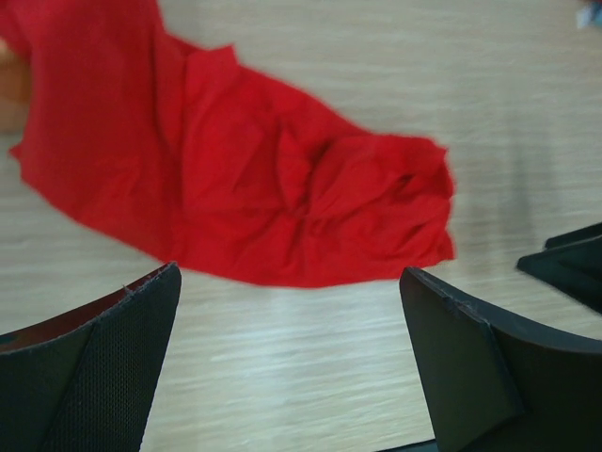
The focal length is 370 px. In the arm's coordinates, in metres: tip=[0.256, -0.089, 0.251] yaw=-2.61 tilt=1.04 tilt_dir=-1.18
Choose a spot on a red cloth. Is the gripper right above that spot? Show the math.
Red cloth: at (184, 154)
Where the gripper would land: (242, 279)
Error right in the image ≈ -0.059 m
Error up in the image ≈ 0.115 m
Image right, in the arm's axes = (cos(yaw), sin(yaw)) = (cos(-2.61), sin(-2.61)) = (-0.862, -0.507)
Image up, in the arm's axes = (-sin(yaw), cos(yaw)) = (0.507, -0.862)
Move = error right * image right + error up * image up = -0.059 * (-0.862, -0.507) + 0.115 * (0.507, -0.862) = (0.109, -0.069) m
Goal = tip + move = (0.256, -0.089) + (0.109, -0.069) = (0.365, -0.158) m
Length of the move = sqrt(0.109^2 + (-0.069)^2) = 0.129 m
Lined up (within 0.02 m)? 0.129 >= 0.02, so no
